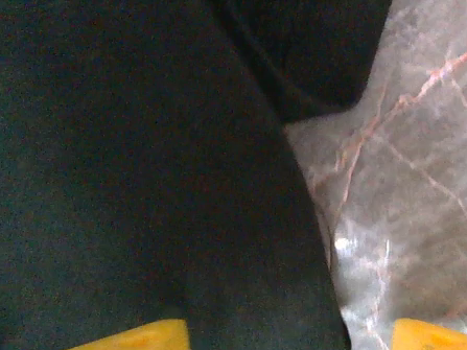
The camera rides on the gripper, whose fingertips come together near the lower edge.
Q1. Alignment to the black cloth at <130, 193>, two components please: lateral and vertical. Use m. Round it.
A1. 0.03m left; 0.03m up.

